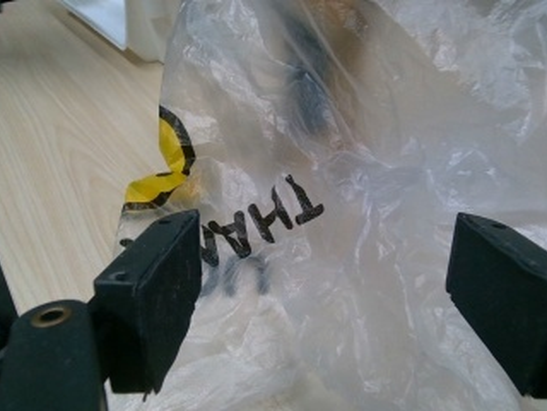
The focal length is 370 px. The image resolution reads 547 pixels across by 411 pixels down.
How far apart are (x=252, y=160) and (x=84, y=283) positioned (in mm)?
116

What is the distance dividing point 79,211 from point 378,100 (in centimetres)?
19.8

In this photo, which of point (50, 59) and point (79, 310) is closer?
point (79, 310)

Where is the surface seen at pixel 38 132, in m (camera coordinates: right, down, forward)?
(-0.190, -0.059, 0.307)

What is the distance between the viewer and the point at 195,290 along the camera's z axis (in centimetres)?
9.5

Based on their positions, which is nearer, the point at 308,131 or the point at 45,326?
the point at 45,326

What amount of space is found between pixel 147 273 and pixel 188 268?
21 millimetres

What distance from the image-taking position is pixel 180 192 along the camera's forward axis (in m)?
0.221

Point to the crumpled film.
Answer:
[370, 256]

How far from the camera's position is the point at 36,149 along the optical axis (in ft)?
0.955

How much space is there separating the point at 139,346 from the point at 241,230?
0.142m

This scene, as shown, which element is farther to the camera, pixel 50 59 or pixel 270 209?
pixel 50 59

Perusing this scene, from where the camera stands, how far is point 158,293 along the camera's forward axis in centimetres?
7.3

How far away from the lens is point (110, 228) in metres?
0.235

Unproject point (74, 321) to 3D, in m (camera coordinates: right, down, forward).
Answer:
(-0.033, 0.019, 0.063)

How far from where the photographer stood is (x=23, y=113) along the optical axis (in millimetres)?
326

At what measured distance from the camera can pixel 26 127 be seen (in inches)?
12.31

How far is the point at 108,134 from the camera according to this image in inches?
11.85
